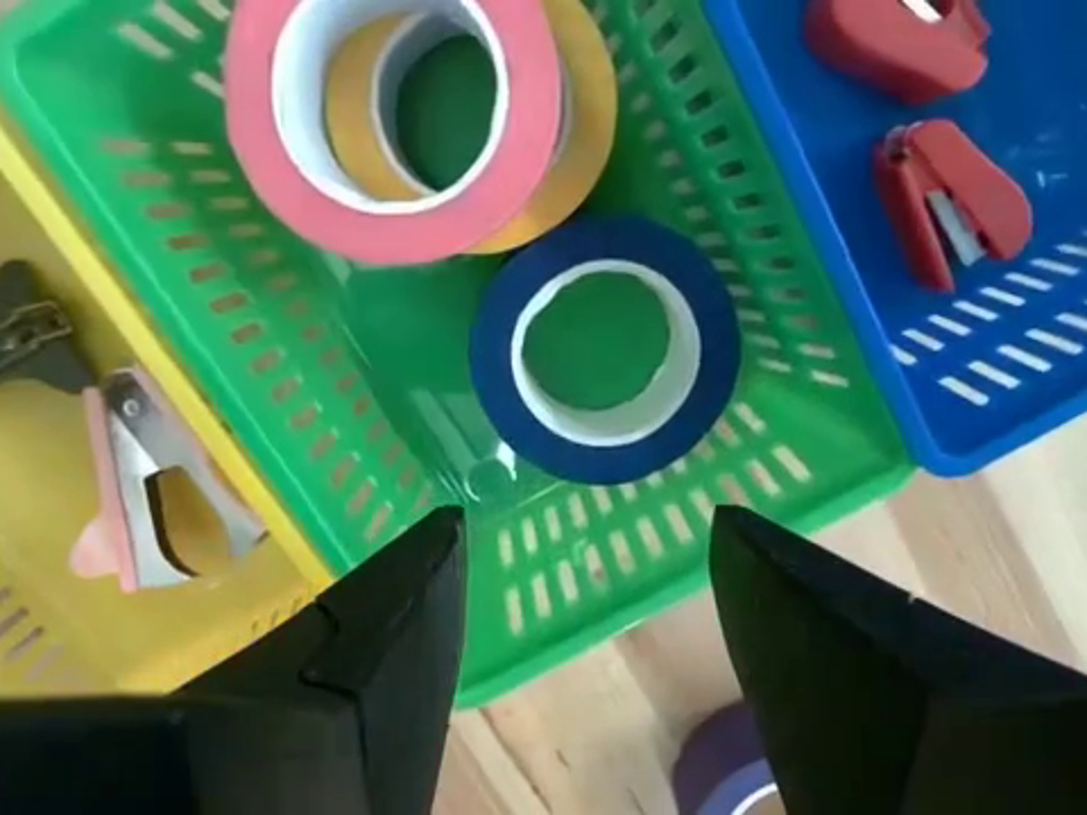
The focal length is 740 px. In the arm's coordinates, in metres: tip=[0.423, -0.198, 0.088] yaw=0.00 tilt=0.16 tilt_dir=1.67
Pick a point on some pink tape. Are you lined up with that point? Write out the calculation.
Pink tape: at (397, 91)
Going straight down, the gripper lands at: (579, 437)
Error right in the image ≈ -0.042 m
Error up in the image ≈ 0.077 m
Image right, in the arm's axes = (cos(yaw), sin(yaw)) = (cos(0.00), sin(0.00)) = (1.000, 0.000)
Image up, in the arm's axes = (-sin(yaw), cos(yaw)) = (0.000, 1.000)
Move = error right · image right + error up · image up = -0.042 · (1.000, 0.000) + 0.077 · (0.000, 1.000) = (-0.042, 0.077) m
New position = tip + move = (0.423, -0.198) + (-0.042, 0.077) = (0.381, -0.121) m
Distance to move = √((-0.042)² + 0.077²) = 0.088 m
Lined up (within 0.02 m)? 0.088 ≥ 0.02, so no
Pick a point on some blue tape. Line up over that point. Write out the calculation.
Blue tape: at (589, 352)
Going straight down, the gripper lands at: (579, 437)
Error right in the image ≈ 0.003 m
Error up in the image ≈ 0.017 m
Image right, in the arm's axes = (cos(yaw), sin(yaw)) = (cos(0.00), sin(0.00)) = (1.000, 0.000)
Image up, in the arm's axes = (-sin(yaw), cos(yaw)) = (0.000, 1.000)
Move = error right · image right + error up · image up = 0.003 · (1.000, 0.000) + 0.017 · (0.000, 1.000) = (0.003, 0.017) m
New position = tip + move = (0.423, -0.198) + (0.003, 0.017) = (0.426, -0.181) m
Distance to move = √(0.003² + 0.017²) = 0.017 m
Lined up to begin with (within 0.02 m)? 0.017 < 0.02, so yes
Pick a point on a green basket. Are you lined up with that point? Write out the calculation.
Green basket: at (200, 340)
Going straight down, the gripper lands at: (579, 437)
Error right in the image ≈ -0.073 m
Error up in the image ≈ 0.024 m
Image right, in the arm's axes = (cos(yaw), sin(yaw)) = (cos(0.00), sin(0.00)) = (1.000, 0.000)
Image up, in the arm's axes = (-sin(yaw), cos(yaw)) = (0.000, 1.000)
Move = error right · image right + error up · image up = -0.073 · (1.000, 0.000) + 0.024 · (0.000, 1.000) = (-0.073, 0.024) m
New position = tip + move = (0.423, -0.198) + (-0.073, 0.024) = (0.350, -0.174) m
Distance to move = √((-0.073)² + 0.024²) = 0.077 m
Lined up (within 0.02 m)? 0.077 ≥ 0.02, so no
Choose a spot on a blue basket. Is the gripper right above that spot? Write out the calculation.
Blue basket: at (1060, 295)
Going straight down, the gripper lands at: (579, 437)
Error right in the image ≈ 0.107 m
Error up in the image ≈ 0.033 m
Image right, in the arm's axes = (cos(yaw), sin(yaw)) = (cos(0.00), sin(0.00)) = (1.000, 0.000)
Image up, in the arm's axes = (-sin(yaw), cos(yaw)) = (0.000, 1.000)
Move = error right · image right + error up · image up = 0.107 · (1.000, 0.000) + 0.033 · (0.000, 1.000) = (0.107, 0.033) m
New position = tip + move = (0.423, -0.198) + (0.107, 0.033) = (0.530, -0.165) m
Distance to move = √(0.107² + 0.033²) = 0.112 m
Lined up (within 0.02 m)? 0.112 ≥ 0.02, so no
